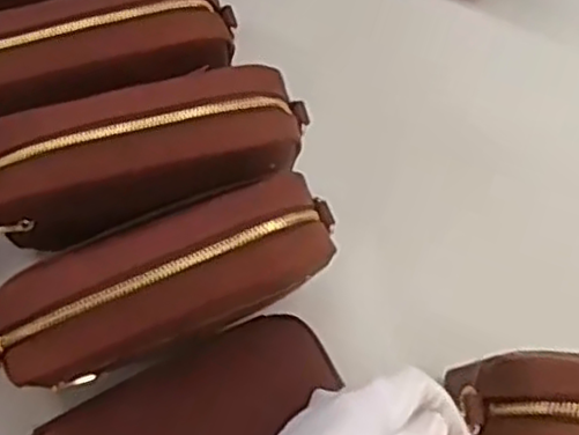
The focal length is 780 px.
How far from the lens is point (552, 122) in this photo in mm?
630

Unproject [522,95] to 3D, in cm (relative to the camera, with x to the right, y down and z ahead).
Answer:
(17.9, -9.8, 63.2)

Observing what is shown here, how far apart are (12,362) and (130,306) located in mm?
69

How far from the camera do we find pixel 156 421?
47.1 centimetres

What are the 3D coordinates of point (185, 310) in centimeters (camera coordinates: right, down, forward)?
(-5.7, 4.9, 42.8)

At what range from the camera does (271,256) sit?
1.432 feet

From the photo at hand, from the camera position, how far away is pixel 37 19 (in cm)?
44.7

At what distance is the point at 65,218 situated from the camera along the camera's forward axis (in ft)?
1.486

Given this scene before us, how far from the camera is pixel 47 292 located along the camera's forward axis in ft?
1.339

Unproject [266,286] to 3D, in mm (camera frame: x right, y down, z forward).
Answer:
(-15, 37, 447)

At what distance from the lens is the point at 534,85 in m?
0.631

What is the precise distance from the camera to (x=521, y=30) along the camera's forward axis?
631mm

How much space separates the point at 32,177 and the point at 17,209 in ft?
0.076

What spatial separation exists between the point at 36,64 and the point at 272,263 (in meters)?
0.184

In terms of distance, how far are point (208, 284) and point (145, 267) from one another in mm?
37

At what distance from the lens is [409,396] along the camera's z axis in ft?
1.332
